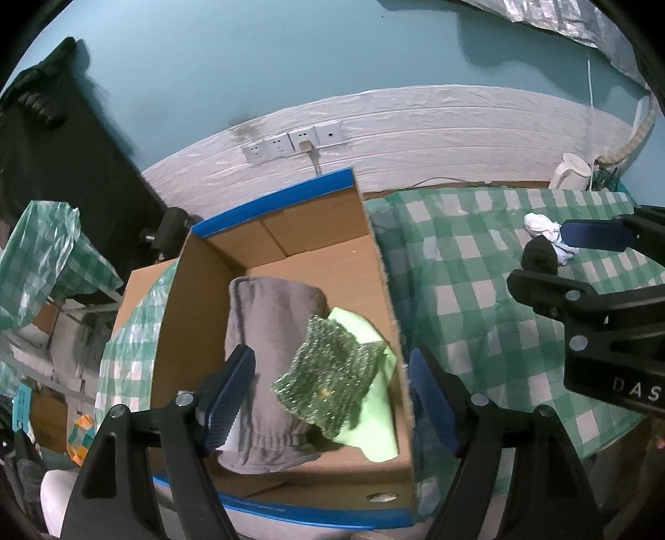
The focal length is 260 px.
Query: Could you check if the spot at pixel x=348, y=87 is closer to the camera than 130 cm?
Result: yes
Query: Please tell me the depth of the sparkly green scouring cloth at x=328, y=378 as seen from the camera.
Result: about 20.4 cm
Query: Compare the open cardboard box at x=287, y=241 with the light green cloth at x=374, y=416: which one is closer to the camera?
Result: the light green cloth
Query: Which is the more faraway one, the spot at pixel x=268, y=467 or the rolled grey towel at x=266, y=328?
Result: the rolled grey towel at x=266, y=328
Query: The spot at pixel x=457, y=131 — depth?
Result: about 62.2 cm
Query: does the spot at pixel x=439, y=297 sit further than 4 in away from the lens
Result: yes
